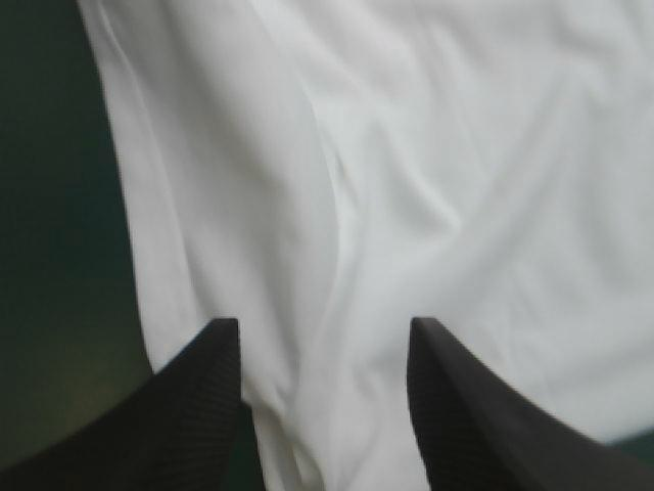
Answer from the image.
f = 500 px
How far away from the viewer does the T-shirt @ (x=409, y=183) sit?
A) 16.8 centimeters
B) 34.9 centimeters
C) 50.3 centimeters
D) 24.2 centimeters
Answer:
D
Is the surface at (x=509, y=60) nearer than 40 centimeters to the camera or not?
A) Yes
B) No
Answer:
A
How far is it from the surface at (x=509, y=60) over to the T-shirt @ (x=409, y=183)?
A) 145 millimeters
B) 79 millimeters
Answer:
B
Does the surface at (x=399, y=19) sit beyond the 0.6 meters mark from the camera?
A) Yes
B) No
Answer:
B
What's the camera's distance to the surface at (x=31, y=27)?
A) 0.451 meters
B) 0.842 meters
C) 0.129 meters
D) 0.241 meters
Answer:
D
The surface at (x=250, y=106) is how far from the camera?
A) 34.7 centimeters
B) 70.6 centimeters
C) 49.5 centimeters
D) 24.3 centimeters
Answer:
D
